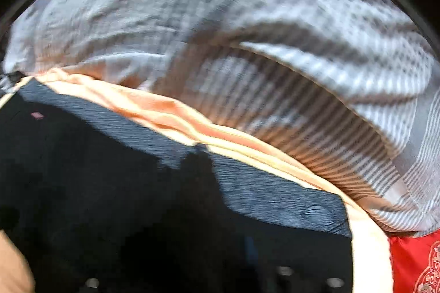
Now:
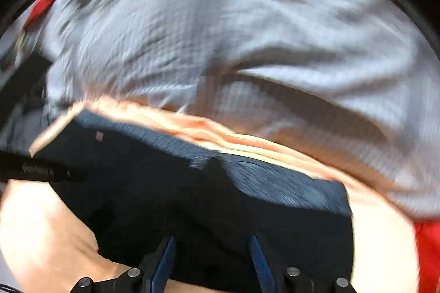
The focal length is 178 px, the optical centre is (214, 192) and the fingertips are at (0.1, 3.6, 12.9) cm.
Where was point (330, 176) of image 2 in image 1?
[324, 187]
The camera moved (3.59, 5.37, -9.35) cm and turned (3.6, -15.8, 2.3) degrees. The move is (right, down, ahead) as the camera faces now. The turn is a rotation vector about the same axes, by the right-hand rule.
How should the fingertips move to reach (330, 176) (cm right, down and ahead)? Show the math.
Same point in image 1: (324, 187)
Lens distortion: too large to triangulate
Estimated depth ≈ 23.1 cm
Right of the camera ≈ 18.0 cm
Down from the camera ≈ -2.5 cm
Offset = (right, down, depth) − fingertips = (18.0, -2.5, 23.1) − (0.1, 3.6, 12.9) = (17.9, -6.1, 10.2) cm
Between the fingers? no
